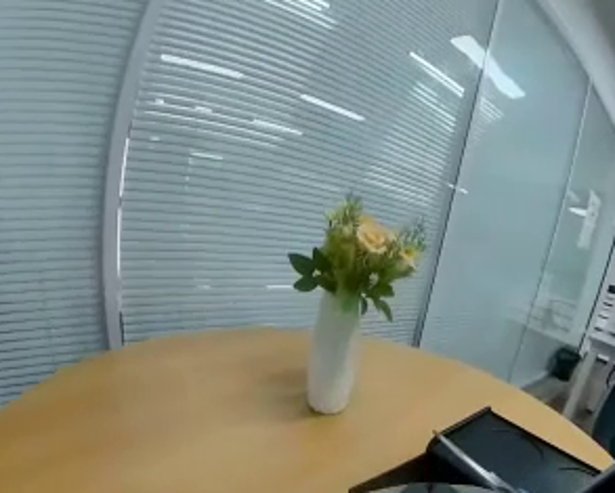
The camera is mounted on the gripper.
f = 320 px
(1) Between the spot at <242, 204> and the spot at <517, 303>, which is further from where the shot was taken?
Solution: The spot at <517, 303>.
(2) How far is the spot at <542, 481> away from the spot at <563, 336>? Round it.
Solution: Approx. 115 in.
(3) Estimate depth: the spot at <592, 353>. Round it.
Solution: Approx. 43 in.
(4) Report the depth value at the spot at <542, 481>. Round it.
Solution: Approx. 8 in.
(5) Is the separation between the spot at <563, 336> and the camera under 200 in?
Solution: Yes.
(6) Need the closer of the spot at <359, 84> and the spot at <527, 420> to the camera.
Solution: The spot at <527, 420>.
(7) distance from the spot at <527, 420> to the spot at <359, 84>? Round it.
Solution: Approx. 40 in.
